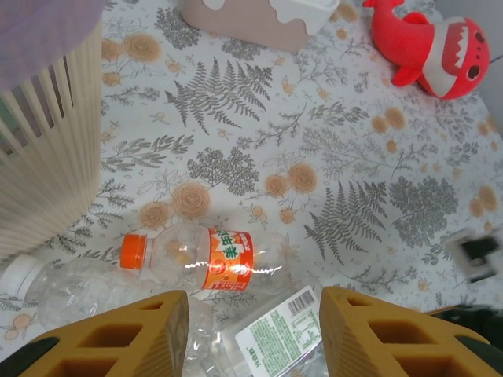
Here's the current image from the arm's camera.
compared to the orange-label bottle at pixel (213,260), the white-cap bottle at pixel (20,275) is more to the left in this shot.
In image coordinates, the green-label bottle at pixel (279,334) lies on the following side of the gripper: right.
From the jaws, the bin at pixel (47,157) is off to the left as seen in the photo.
